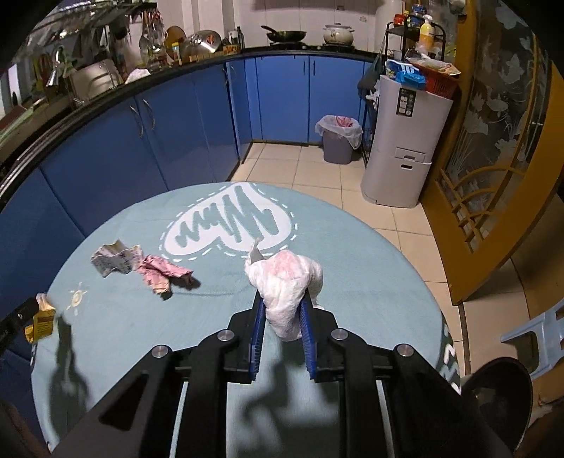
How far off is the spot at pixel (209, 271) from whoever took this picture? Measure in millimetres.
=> 212 mm
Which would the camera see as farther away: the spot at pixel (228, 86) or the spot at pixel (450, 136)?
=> The spot at pixel (228, 86)
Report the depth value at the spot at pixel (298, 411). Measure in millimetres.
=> 127 mm
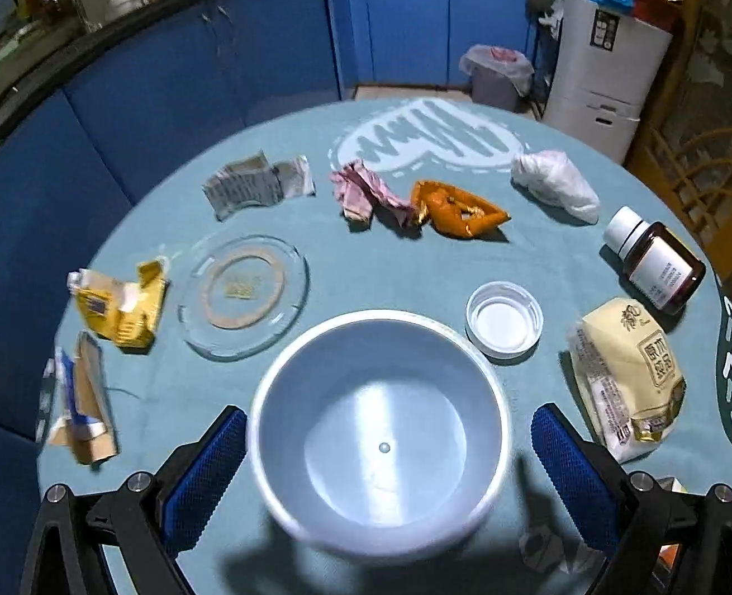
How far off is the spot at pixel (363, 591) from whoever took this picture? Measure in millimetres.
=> 109 mm
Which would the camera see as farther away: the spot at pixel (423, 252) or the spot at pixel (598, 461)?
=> The spot at pixel (423, 252)
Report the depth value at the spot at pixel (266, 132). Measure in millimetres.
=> 301 mm
